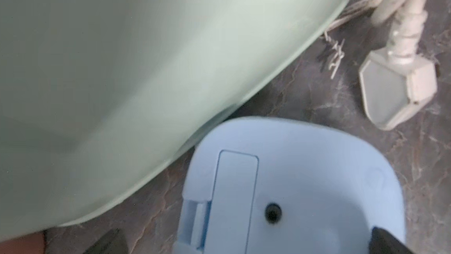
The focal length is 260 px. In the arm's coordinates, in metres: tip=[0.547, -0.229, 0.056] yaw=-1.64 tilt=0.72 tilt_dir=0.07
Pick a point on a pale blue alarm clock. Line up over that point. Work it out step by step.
Pale blue alarm clock: at (286, 218)
Spot straight below the gripper: (250, 234)
Offset right in the picture ≈ 0.014 m
Offset up in the picture ≈ 0.006 m
Picture right, in the arm's axes = (cos(yaw), sin(yaw)) = (cos(-1.64), sin(-1.64)) = (-0.069, -0.998)
Picture up, in the arm's axes = (-sin(yaw), cos(yaw)) = (0.998, -0.069)
Move = offset right * picture right + offset up * picture up = 0.014 * (-0.069, -0.998) + 0.006 * (0.998, -0.069) = (0.005, -0.014) m
Target = tip + move = (0.547, -0.229) + (0.005, -0.014) = (0.552, -0.243) m
Length of the move = sqrt(0.005^2 + (-0.014)^2) = 0.015 m
Already lined up (within 0.02 m)? 0.015 < 0.02, so yes
